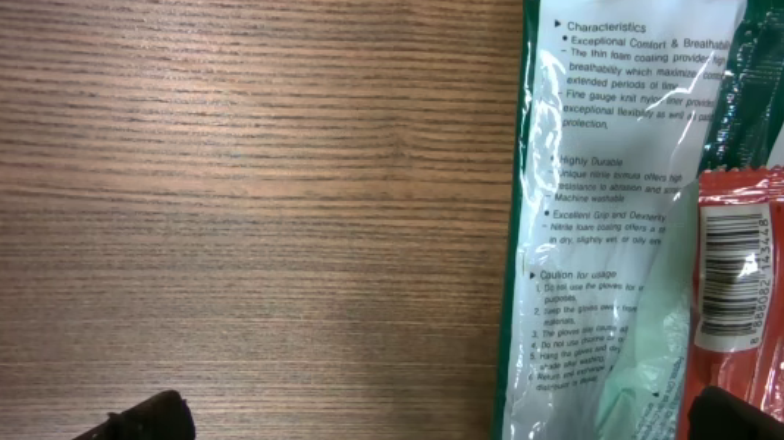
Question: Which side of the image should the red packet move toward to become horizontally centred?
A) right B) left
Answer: B)

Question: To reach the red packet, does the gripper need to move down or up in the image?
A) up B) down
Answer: A)

